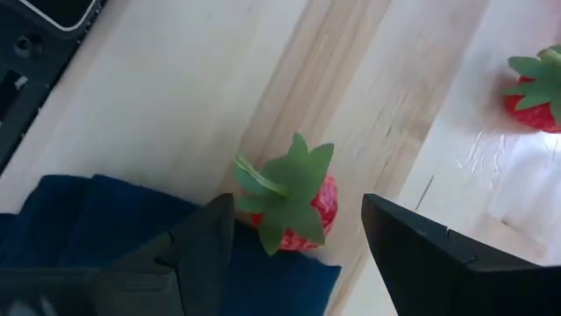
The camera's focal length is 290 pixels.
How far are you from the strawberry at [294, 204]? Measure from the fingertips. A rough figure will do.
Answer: 5 mm
